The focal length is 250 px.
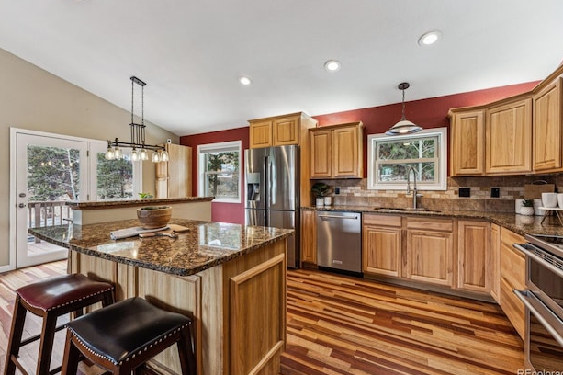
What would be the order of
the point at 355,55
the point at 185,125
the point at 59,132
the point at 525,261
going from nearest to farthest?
the point at 525,261 < the point at 355,55 < the point at 59,132 < the point at 185,125

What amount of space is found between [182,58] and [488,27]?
3.27 m

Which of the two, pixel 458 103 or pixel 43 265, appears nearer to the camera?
pixel 458 103

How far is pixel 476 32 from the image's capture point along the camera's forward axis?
7.44ft

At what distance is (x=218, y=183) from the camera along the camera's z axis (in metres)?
5.50

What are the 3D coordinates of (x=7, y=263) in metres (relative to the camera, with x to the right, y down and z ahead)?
(-3.90, 1.08, 3.53)

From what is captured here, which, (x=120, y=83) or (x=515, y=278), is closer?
(x=515, y=278)

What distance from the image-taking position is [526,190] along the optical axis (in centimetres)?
266

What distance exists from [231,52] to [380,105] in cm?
221

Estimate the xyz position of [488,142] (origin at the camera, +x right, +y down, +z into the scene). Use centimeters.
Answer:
(233, -50, 275)

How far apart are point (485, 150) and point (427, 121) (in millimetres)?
812

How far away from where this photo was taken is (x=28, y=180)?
12.2 feet

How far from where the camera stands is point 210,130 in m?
5.37

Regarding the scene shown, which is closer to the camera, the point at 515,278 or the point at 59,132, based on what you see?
the point at 515,278

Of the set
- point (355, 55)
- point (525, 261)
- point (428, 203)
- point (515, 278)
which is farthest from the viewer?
point (428, 203)

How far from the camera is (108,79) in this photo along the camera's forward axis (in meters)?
3.83

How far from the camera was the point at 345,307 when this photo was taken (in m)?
2.46

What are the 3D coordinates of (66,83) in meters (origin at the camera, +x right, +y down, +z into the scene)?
(-3.54, -1.72, 4.04)

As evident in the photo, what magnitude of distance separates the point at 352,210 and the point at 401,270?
91 centimetres

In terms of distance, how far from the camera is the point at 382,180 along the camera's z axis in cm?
367

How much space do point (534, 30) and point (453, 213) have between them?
6.02ft

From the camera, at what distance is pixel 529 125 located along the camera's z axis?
239 cm

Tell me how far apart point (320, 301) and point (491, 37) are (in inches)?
122
